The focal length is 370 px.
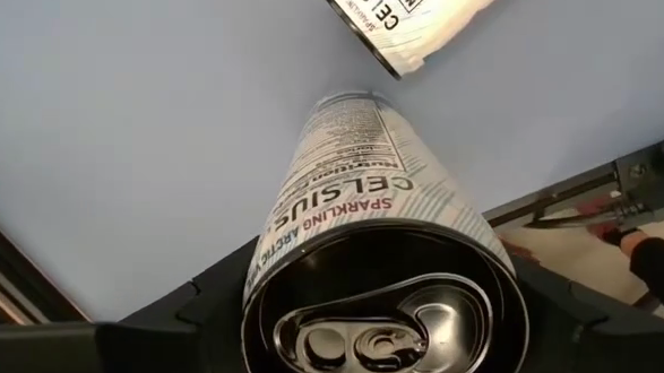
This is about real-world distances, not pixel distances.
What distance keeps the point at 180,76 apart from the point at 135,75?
0.025m

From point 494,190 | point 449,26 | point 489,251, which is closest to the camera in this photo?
point 489,251

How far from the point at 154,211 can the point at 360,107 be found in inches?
6.19

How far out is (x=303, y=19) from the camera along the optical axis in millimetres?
180

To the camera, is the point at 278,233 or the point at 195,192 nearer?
the point at 278,233

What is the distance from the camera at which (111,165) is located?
8.64 inches

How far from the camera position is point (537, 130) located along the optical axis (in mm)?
200

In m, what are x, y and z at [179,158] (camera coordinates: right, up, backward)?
(-0.090, 0.016, -0.216)

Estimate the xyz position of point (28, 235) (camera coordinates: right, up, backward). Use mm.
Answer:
(-205, -33, -246)

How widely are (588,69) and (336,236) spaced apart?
18.7cm

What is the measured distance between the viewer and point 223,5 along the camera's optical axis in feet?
0.585

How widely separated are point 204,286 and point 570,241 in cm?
23.1

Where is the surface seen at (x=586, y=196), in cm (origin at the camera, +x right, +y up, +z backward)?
(14.6, -0.6, -20.7)

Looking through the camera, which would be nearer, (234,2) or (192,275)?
(234,2)

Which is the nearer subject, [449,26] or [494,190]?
[449,26]

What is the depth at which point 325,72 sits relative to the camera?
0.191m

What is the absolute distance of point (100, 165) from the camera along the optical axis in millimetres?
220

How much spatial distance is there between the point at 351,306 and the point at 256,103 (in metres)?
0.151

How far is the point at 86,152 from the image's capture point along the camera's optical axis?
0.709 feet

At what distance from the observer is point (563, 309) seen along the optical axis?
0.064m

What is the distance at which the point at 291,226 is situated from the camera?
0.077 m

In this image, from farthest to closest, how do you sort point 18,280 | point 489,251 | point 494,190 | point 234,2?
point 18,280 > point 494,190 > point 234,2 > point 489,251

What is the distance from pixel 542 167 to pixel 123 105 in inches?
9.43
